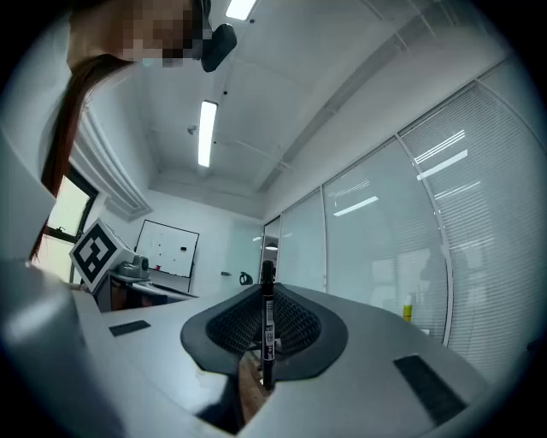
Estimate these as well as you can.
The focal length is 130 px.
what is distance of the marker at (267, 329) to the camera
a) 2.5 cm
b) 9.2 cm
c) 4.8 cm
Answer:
b) 9.2 cm
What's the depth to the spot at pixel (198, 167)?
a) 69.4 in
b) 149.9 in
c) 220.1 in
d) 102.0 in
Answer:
d) 102.0 in
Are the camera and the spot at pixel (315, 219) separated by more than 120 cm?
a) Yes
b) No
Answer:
a) Yes
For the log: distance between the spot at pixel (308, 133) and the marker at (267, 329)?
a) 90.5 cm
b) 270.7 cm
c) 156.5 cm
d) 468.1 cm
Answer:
b) 270.7 cm
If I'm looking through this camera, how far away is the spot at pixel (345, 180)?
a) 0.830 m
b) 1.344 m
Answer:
b) 1.344 m
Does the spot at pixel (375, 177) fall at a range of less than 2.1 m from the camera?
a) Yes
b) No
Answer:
a) Yes
